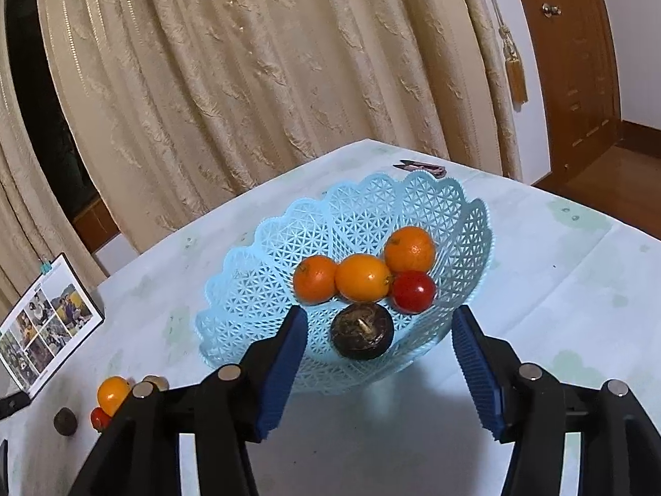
Q1. Can I get the width of the red fruit at (412, 289)? Reply in plain English.
A1. A gripper closing on the red fruit at (412, 289) needs an opening of about 0.028 m.

Q2. Which is further off, the red fruit at (412, 289) or the light blue lattice basket? Reply in plain English.
A2. Between the light blue lattice basket and the red fruit at (412, 289), the one that lies farther from the camera is the light blue lattice basket.

